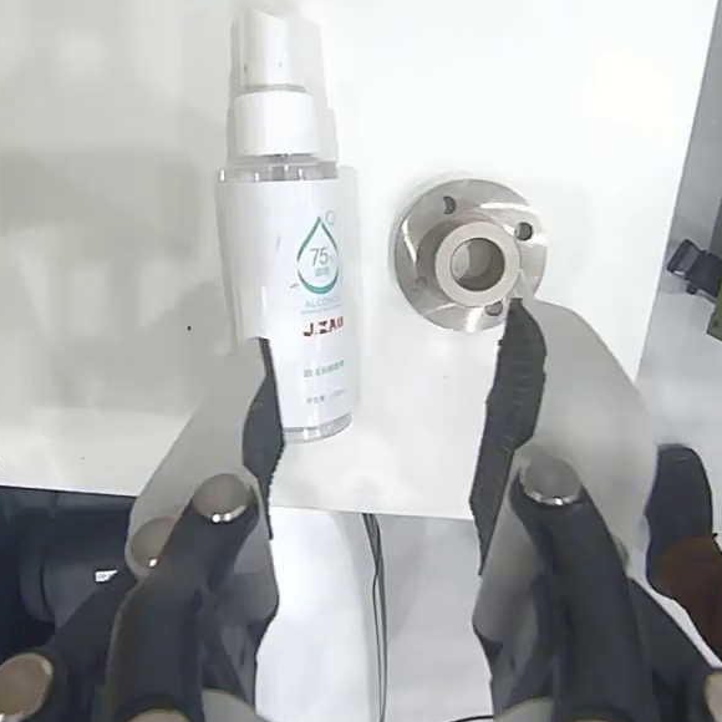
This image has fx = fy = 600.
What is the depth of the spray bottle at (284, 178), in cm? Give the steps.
True span ≈ 13.9 cm
Edge pixels: (276, 15), (297, 439)
Span in pixels = √((297 - 276)² + (439 - 15)²) = 425 px
Distance from the camera = focal length · true span / span in pixels = 600 · 13.9 / 425 = 19.6 cm
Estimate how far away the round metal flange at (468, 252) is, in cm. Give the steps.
True span ≈ 5.6 cm
Edge pixels: (414, 307), (522, 199)
Span in pixels = √((522 - 414)² + (307 - 199)²) = 153 px
Distance from the camera = focal length · true span / span in pixels = 600 · 5.6 / 153 = 22.0 cm
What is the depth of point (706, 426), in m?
0.92
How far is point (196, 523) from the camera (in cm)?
8.1
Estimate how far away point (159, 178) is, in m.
0.22
